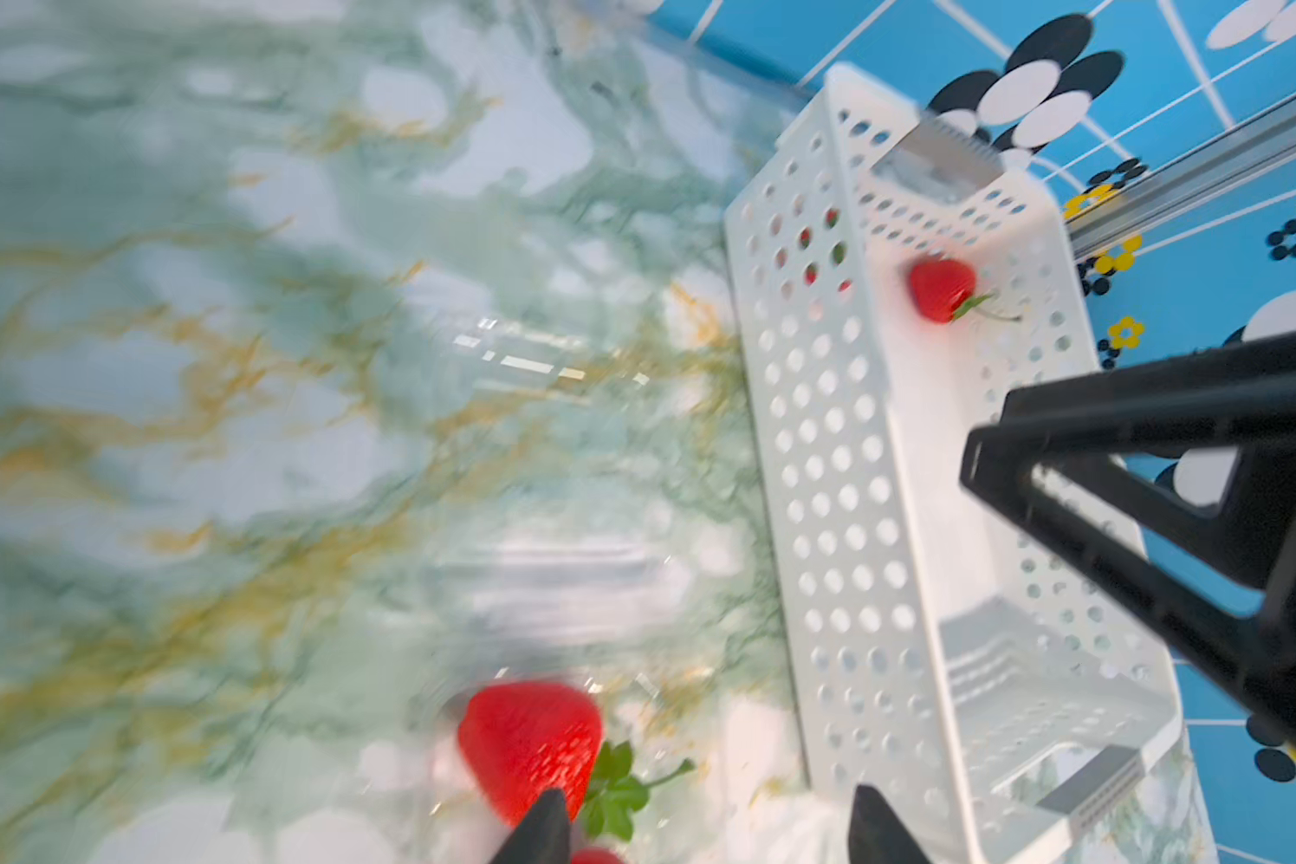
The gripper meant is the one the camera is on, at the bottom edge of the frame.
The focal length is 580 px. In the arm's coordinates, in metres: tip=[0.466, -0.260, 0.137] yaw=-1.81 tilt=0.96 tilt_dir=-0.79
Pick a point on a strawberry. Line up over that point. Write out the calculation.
Strawberry: pixel (528, 734)
Going straight down, the gripper lands at: (496, 759)
Offset right in the picture ≈ 0.008 m
Offset up in the picture ≈ 0.007 m
Picture right, in the arm's axes = (cos(yaw), sin(yaw)) = (cos(-1.81), sin(-1.81)) = (-0.237, -0.972)
Picture up, in the arm's axes = (-sin(yaw), cos(yaw)) = (0.972, -0.237)
Move = offset right * picture right + offset up * picture up = 0.008 * (-0.237, -0.972) + 0.007 * (0.972, -0.237) = (0.005, -0.009) m
Target = tip + move = (0.466, -0.260) + (0.005, -0.009) = (0.471, -0.269) m
Distance to move = sqrt(0.005^2 + (-0.009)^2) = 0.010 m
Already lined up (within 0.02 m)? 0.010 < 0.02, so yes
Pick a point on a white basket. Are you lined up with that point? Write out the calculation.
White basket: pixel (922, 597)
Going straight down, the gripper lands at: (496, 759)
Offset right in the picture ≈ 0.118 m
Offset up in the picture ≈ 0.046 m
Picture right, in the arm's axes = (cos(yaw), sin(yaw)) = (cos(-1.81), sin(-1.81)) = (-0.237, -0.972)
Picture up, in the arm's axes = (-sin(yaw), cos(yaw)) = (0.972, -0.237)
Move = offset right * picture right + offset up * picture up = 0.118 * (-0.237, -0.972) + 0.046 * (0.972, -0.237) = (0.017, -0.126) m
Target = tip + move = (0.466, -0.260) + (0.017, -0.126) = (0.483, -0.386) m
Distance to move = sqrt(0.017^2 + (-0.126)^2) = 0.127 m
Lined up (within 0.02 m)? 0.127 >= 0.02, so no
